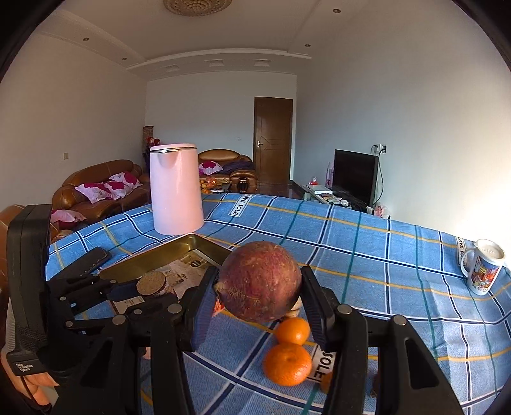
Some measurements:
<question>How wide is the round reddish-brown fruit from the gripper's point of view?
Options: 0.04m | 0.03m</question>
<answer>0.04m</answer>
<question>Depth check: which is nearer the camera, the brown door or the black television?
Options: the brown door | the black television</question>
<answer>the black television</answer>
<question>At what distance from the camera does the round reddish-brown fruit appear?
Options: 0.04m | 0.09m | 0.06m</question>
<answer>0.09m</answer>
